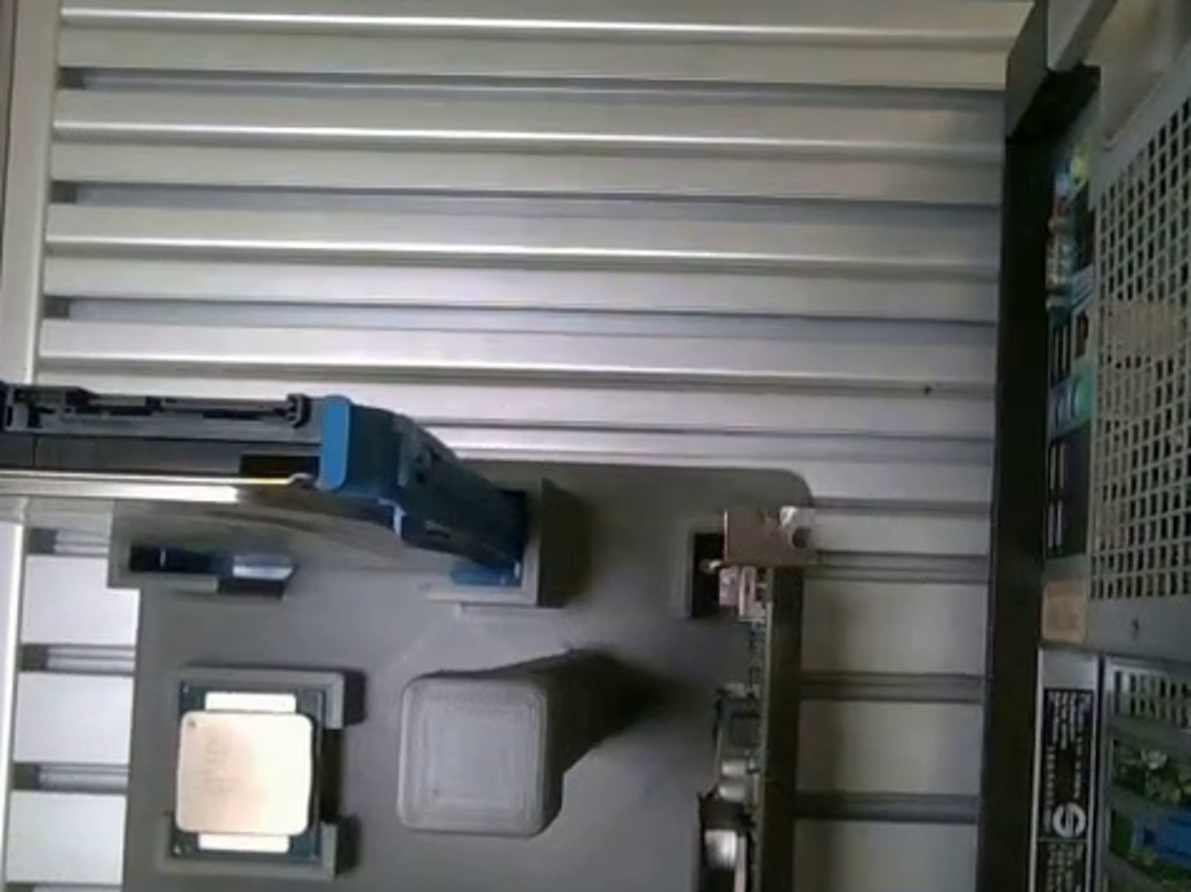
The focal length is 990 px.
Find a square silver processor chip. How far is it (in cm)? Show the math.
Pixel: (241, 757)
Endpoints: (179, 770), (312, 778)
Size in pixels = √((312 - 179)² + (778 - 770)²) = 133 px
Actual size ≈ 4.2 cm
Distance = focal length · actual size / size in pixels = 990 · 4.2 / 133 = 31.3 cm
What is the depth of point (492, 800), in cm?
17.9
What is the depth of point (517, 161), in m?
0.34
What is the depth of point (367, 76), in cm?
33.9
